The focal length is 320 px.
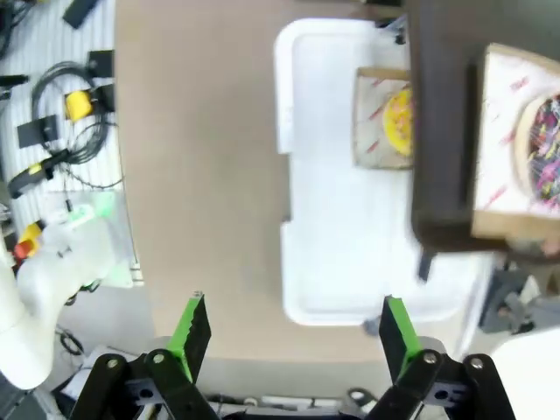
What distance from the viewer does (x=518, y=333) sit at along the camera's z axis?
1.832ft

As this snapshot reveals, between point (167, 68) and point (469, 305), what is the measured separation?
25.10 inches

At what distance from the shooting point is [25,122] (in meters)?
0.572

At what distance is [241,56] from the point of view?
392 mm

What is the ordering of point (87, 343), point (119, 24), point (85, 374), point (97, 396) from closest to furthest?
point (97, 396)
point (119, 24)
point (85, 374)
point (87, 343)

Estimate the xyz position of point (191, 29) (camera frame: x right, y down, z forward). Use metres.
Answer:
(-0.127, -0.265, 0.381)

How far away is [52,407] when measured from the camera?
2.148 meters

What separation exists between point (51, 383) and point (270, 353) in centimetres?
290.0

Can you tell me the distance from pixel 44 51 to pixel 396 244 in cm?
85.6

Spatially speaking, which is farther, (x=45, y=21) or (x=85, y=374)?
(x=85, y=374)

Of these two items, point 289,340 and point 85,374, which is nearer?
point 289,340

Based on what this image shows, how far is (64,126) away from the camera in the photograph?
1.884ft

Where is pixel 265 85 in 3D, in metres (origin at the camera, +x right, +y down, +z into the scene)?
(-0.021, -0.179, 0.404)

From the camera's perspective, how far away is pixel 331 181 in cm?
43.6

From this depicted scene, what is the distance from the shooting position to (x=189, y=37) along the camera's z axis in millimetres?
385

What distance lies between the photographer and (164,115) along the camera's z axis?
16.73 inches

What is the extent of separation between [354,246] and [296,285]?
0.109 meters

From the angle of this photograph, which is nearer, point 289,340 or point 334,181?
point 334,181

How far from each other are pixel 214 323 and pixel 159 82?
1.353 ft

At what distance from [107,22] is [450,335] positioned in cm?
93.8

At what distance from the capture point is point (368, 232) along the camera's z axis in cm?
45.7

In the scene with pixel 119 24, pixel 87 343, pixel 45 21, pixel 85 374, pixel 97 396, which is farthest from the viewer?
pixel 87 343

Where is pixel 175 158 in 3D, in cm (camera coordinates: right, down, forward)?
(-15.6, -8.7, 44.7)
